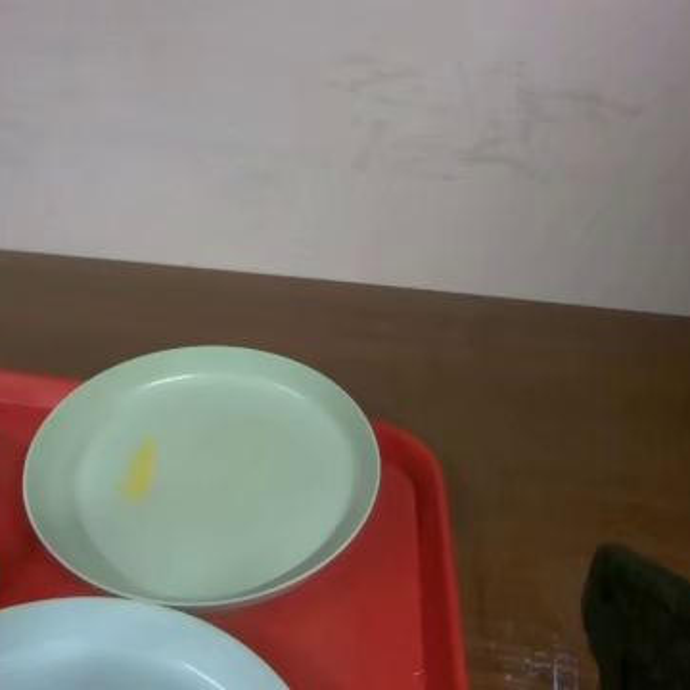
Figure out whether the tray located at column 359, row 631 lies left or right of the hand.
[A] left [B] right
B
Figure out whether the top plate located at column 202, row 466 lies left or right of the hand.
[A] right [B] left
B
Which vertical adjustment, up or down in the camera picture, aims the jaws straight at the tray?
[A] up [B] down
B
How far from the camera would you say the top plate located at column 202, row 466 is?
[A] 1.275 m [B] 2.425 m [C] 0.670 m [D] 0.353 m
D
Distance the end effector must still advance to draw even with the tray?
[A] 0.125 m [B] 0.084 m
A
